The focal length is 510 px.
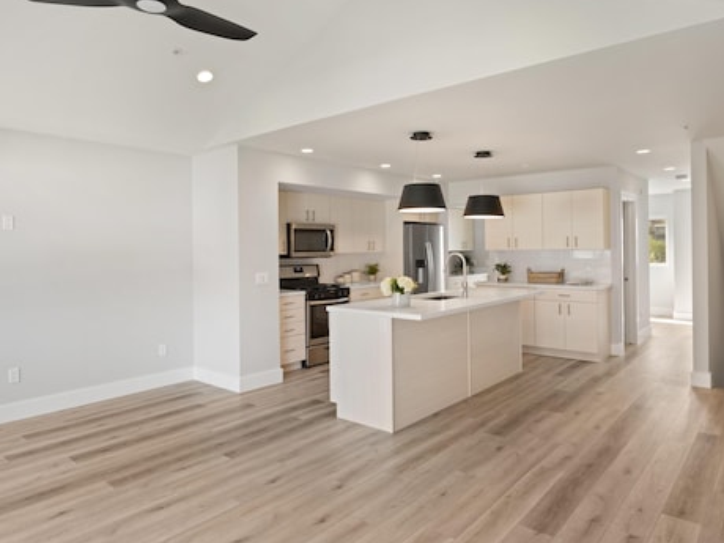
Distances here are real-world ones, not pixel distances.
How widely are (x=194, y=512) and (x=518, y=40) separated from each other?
329cm

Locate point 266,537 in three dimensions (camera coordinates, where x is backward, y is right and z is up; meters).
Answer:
(-2.62, -0.48, -1.33)

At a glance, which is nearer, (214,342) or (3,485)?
(3,485)

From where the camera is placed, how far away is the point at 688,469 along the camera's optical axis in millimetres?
3357

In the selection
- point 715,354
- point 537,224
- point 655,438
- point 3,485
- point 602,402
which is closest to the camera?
point 3,485

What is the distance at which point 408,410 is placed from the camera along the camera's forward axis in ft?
13.9

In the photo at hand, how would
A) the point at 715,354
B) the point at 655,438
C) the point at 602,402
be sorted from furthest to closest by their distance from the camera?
1. the point at 715,354
2. the point at 602,402
3. the point at 655,438

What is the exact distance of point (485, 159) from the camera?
607cm

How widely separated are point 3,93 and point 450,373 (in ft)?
14.0

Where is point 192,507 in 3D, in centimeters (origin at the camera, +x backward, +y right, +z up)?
(-293, -96, -133)

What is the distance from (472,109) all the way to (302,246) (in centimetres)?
321

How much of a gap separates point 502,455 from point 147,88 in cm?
403

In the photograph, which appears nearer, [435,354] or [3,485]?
[3,485]

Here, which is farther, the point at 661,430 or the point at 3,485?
the point at 661,430

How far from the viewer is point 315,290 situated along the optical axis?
20.9 ft

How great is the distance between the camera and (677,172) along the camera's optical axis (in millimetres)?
7205

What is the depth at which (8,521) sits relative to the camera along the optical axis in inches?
111

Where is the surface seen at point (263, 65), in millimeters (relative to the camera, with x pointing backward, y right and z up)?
(-4358, -851, 1783)

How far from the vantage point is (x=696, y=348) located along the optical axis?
17.4 ft

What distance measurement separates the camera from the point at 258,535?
2.63 meters

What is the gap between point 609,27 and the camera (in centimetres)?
273

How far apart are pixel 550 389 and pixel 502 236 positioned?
267 centimetres

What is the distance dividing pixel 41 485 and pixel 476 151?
15.9ft
